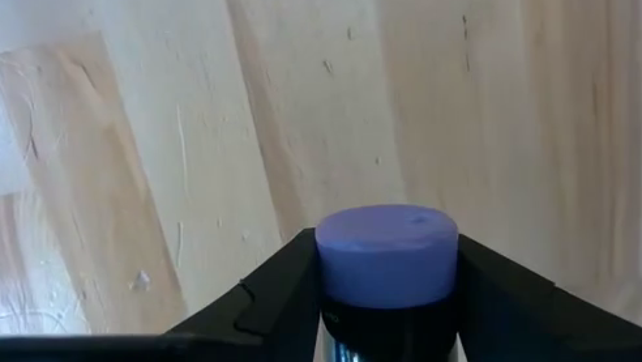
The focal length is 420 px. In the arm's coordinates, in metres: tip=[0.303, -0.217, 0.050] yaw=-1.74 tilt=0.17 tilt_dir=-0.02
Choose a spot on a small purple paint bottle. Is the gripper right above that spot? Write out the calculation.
Small purple paint bottle: pixel (386, 243)
Where the gripper would land: (384, 248)
Offset right in the picture: about -0.002 m
Offset up in the picture: about 0.010 m
Picture right, in the arm's axes = (cos(yaw), sin(yaw)) = (cos(-1.74), sin(-1.74)) = (-0.168, -0.986)
Picture up, in the arm's axes = (-sin(yaw), cos(yaw)) = (0.986, -0.168)
Move = offset right * picture right + offset up * picture up = -0.002 * (-0.168, -0.986) + 0.010 * (0.986, -0.168) = (0.010, 0.000) m
Target = tip + move = (0.303, -0.217) + (0.010, 0.000) = (0.313, -0.217) m
Distance to move = sqrt(0.010^2 + 0.000^2) = 0.010 m
Lined up (within 0.02 m)? 0.010 < 0.02, so yes
